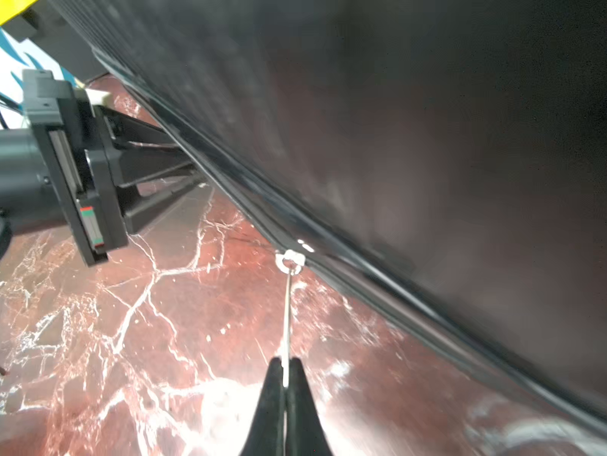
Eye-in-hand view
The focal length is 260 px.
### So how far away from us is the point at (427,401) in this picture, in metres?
~0.165 metres

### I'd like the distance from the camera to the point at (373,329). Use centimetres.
~18.8 centimetres

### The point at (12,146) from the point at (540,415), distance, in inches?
~12.3 inches

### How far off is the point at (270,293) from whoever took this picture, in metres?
~0.219 metres

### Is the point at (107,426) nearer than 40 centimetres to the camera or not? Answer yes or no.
Yes

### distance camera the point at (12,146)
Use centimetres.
~12.2 centimetres

